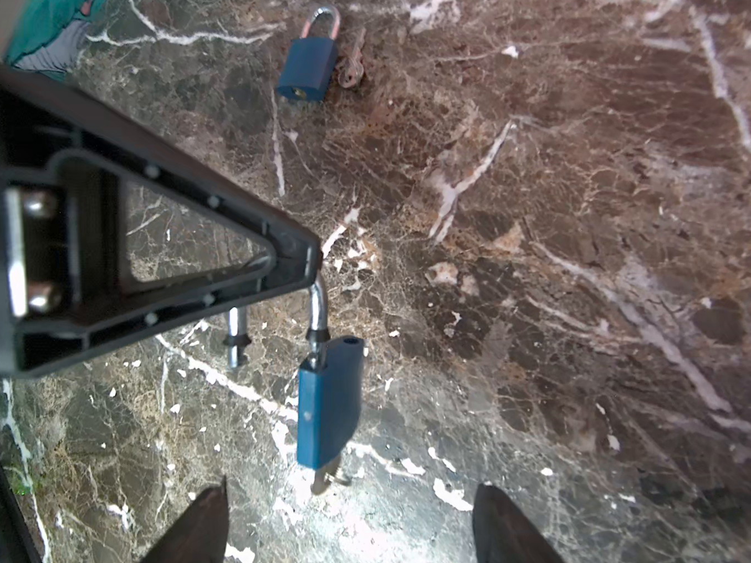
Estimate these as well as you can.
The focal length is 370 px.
> Calling sorted(objects, key=lambda o: o.y) on pixel coordinates with y pointing down, which is last, the lock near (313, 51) or the blue padlock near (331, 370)?
the blue padlock
> Suppose we store range-from-camera for the lock and the blue padlock. Which gets the minimum of the two ranges, the blue padlock or the lock?
the blue padlock
> To focus on the blue padlock instead of the lock, should a photographer set the lens nearer or farther?
nearer
